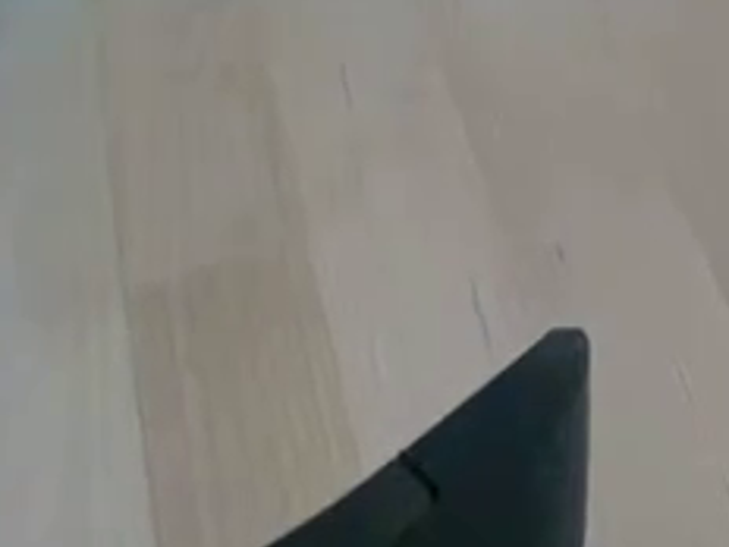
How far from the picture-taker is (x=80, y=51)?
32.3 cm

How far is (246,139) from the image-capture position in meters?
0.294

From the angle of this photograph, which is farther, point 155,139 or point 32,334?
point 155,139

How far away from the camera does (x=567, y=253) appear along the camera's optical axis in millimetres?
256

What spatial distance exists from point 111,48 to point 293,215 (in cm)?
8.6

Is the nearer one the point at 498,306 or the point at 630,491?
the point at 630,491

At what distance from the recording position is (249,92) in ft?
0.994

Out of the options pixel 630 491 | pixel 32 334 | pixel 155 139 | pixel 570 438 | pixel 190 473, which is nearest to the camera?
pixel 570 438

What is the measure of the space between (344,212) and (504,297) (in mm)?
50

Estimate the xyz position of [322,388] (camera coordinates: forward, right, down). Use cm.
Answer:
(25.2, -0.8, 2.7)

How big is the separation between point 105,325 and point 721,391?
0.497 feet

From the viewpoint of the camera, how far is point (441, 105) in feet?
0.941

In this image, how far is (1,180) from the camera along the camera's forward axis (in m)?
0.304

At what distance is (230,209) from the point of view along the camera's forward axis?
0.284 metres

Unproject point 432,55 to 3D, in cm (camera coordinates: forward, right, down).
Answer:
(29.7, 2.0, -6.3)

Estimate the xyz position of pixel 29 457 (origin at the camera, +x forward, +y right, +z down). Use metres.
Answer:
(0.260, -0.073, 0.042)

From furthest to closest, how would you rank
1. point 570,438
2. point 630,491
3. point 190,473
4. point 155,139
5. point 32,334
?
point 155,139, point 32,334, point 190,473, point 630,491, point 570,438

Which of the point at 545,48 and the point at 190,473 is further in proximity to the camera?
the point at 545,48

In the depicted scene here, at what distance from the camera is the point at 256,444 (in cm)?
24.9

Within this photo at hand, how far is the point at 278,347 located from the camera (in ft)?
0.854

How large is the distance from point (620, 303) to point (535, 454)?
6.88 inches
